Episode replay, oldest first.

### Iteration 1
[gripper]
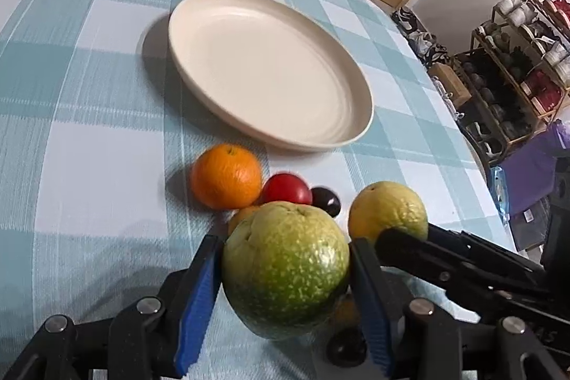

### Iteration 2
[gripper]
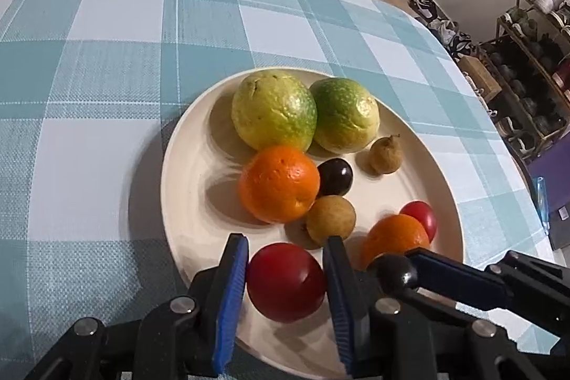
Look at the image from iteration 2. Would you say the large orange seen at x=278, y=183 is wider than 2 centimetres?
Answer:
Yes.
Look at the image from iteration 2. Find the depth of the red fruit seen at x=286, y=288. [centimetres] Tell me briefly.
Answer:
10.2 centimetres or so.
